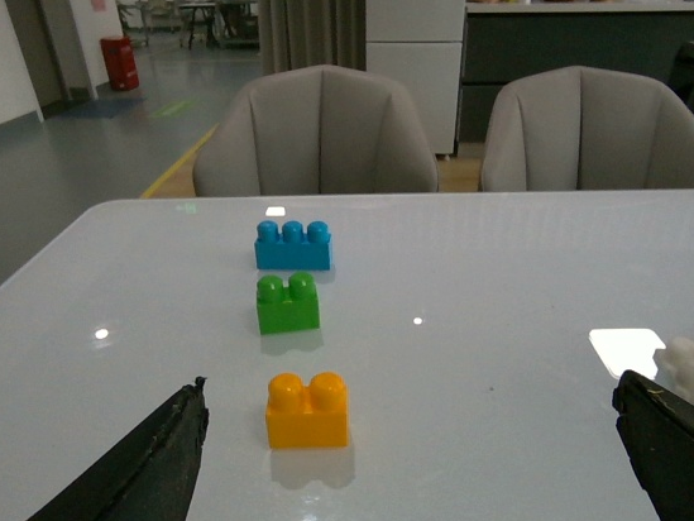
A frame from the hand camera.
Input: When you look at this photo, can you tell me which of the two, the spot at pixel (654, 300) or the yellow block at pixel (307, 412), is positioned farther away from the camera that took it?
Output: spot at pixel (654, 300)
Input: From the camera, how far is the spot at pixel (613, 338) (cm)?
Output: 51.5
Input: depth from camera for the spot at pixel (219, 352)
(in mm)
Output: 512
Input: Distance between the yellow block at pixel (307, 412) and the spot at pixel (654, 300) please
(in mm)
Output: 438
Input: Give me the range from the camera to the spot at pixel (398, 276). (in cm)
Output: 63.5
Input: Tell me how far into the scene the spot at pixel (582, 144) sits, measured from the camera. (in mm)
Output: 1042
